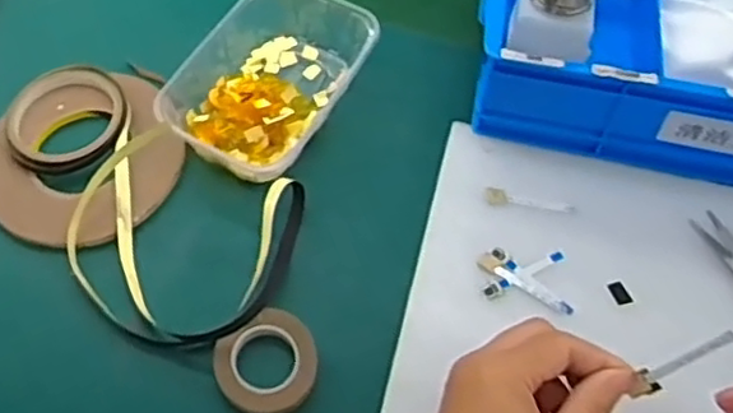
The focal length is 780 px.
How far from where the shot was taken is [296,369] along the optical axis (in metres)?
0.490

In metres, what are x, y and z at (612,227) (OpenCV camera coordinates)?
(0.156, 0.010, 0.537)

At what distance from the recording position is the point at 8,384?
50.4 centimetres

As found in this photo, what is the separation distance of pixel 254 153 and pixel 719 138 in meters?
0.310

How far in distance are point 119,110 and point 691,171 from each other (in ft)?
1.338

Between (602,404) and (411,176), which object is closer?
(602,404)

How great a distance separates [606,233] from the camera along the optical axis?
0.535 metres

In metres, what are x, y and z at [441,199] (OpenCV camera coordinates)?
(0.050, -0.007, 0.556)

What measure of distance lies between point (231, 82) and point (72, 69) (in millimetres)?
128

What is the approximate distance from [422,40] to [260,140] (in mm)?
162

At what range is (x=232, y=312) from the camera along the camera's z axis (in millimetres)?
517

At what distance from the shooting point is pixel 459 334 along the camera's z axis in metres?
0.509

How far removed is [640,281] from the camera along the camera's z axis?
0.524 meters

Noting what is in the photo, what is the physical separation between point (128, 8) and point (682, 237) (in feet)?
1.512

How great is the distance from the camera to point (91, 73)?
0.580 m

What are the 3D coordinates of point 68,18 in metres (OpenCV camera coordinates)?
(-0.259, -0.162, 0.633)

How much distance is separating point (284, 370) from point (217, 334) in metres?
0.047

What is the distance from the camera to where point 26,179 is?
54.8 cm

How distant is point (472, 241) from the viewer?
0.538m

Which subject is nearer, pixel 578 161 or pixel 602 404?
pixel 602 404
